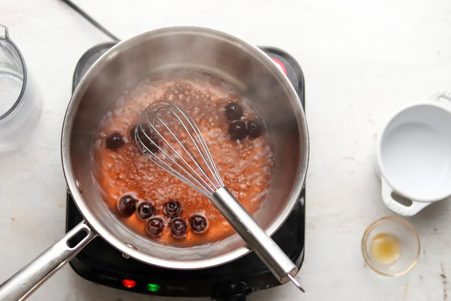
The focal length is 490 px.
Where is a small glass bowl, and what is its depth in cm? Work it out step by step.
Pixel: (388, 246)
Opposite edges: (377, 220), (404, 273)
Size in the image = √((404 − 377)² + (273 − 220)²) = 59 px
Actual size ≈ 5.5 cm
Distance = focal length × actual size ÷ size in the image = 490 × 5.5 ÷ 59 = 45.7 cm
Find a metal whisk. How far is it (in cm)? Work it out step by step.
Pixel: (204, 177)
Opposite edges: (145, 110), (303, 291)
Size in the image = √((303 − 145)² + (291 − 110)²) = 240 px
Actual size ≈ 20.8 cm
Distance = focal length × actual size ÷ size in the image = 490 × 20.8 ÷ 240 = 42.5 cm
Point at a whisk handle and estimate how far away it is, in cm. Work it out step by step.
Pixel: (254, 235)
Opposite edges: (215, 191), (291, 277)
Size in the image = √((291 − 215)² + (277 − 191)²) = 115 px
Actual size ≈ 7.5 cm
Distance = focal length × actual size ÷ size in the image = 490 × 7.5 ÷ 115 = 32.0 cm
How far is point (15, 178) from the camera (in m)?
0.45
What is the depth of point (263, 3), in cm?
47.5
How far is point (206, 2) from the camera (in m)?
0.47
